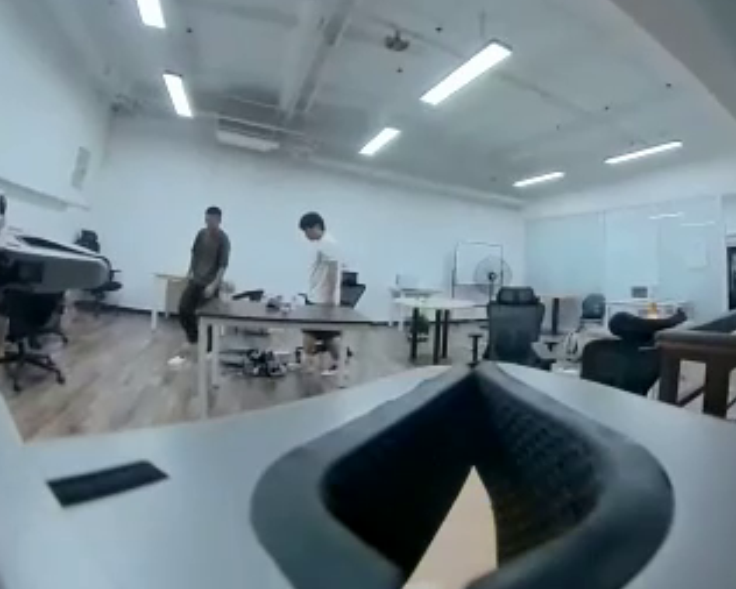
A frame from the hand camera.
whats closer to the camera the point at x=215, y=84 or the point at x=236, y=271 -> point at x=215, y=84
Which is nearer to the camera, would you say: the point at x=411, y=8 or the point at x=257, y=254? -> point at x=411, y=8
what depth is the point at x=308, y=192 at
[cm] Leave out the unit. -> 579
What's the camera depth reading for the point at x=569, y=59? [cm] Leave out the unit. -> 279
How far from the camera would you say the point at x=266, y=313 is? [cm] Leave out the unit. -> 273
